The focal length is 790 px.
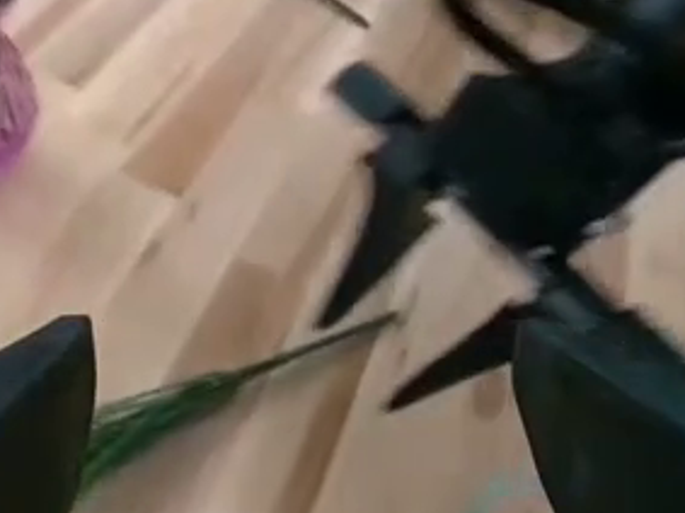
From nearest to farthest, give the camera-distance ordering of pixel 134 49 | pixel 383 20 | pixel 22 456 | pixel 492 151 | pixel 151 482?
pixel 22 456 < pixel 492 151 < pixel 151 482 < pixel 134 49 < pixel 383 20

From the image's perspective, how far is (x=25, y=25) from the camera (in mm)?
482

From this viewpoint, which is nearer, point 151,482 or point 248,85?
point 151,482

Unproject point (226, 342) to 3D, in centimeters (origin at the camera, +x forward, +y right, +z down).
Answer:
(39.6, -6.0, 4.3)

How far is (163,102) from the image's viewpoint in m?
0.482

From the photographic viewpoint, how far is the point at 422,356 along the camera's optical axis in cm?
43.0

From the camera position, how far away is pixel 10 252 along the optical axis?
0.383 metres

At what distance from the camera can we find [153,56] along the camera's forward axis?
50.4 centimetres

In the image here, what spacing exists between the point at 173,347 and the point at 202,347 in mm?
15

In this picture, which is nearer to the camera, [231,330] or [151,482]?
[151,482]

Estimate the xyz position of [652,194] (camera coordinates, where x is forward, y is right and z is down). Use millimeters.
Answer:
(582, 215, -44)

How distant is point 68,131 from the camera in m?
0.442

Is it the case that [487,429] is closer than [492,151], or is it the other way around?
[492,151]

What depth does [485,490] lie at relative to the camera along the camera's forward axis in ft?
1.297

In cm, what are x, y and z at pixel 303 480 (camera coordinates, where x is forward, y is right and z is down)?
(36.7, -1.9, 10.3)

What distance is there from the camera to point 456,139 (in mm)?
270

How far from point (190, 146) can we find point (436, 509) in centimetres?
24.5

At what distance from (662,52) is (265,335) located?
0.223 meters

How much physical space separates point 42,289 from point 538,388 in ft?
1.064

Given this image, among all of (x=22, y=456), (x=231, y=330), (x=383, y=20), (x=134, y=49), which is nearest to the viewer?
(x=22, y=456)

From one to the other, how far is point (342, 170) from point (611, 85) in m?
0.226

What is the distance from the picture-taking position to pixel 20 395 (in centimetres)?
7.6
